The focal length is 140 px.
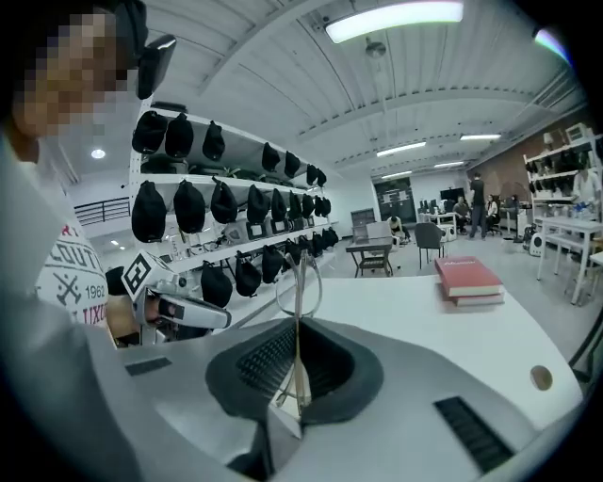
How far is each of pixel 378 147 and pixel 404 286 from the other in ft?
13.542

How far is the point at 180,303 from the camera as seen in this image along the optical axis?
16.2cm

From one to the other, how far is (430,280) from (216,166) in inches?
54.68

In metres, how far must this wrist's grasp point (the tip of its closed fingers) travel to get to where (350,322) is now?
0.367

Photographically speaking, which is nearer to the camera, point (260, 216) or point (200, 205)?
point (200, 205)

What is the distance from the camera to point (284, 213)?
41.89 inches

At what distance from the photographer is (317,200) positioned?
5.201ft

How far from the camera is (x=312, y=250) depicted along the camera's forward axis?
129.5cm

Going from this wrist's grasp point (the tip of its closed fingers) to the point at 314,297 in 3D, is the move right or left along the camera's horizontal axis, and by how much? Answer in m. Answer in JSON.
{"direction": "right", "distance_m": 0.049}

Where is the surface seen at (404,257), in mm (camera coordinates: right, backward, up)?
(2136, -2662, -264)

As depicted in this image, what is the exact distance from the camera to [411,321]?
307 millimetres

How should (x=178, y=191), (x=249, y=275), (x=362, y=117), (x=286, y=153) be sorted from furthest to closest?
(x=362, y=117) > (x=286, y=153) > (x=249, y=275) > (x=178, y=191)

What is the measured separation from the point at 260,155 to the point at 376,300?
1407 mm

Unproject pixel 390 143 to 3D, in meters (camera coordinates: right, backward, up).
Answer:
(2.239, -2.897, 2.646)

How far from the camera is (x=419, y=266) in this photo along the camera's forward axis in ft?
6.712

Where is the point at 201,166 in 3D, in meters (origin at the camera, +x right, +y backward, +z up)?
(-0.684, -0.749, 0.524)

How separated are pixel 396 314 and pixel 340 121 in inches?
109.32

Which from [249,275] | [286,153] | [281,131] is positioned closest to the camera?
[249,275]

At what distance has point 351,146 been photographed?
9.732 ft

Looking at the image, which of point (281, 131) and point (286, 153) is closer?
point (286, 153)

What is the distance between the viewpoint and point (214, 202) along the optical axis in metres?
0.635

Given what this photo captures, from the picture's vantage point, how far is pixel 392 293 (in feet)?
1.560

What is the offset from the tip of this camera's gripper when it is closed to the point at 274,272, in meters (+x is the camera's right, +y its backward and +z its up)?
(-0.189, -0.810, -0.129)

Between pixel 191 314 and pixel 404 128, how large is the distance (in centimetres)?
411.5

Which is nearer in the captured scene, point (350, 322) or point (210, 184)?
point (350, 322)

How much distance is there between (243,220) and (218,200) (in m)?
0.336

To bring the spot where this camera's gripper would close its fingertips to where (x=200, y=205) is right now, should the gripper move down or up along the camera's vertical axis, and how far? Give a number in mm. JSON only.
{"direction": "up", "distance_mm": 225}
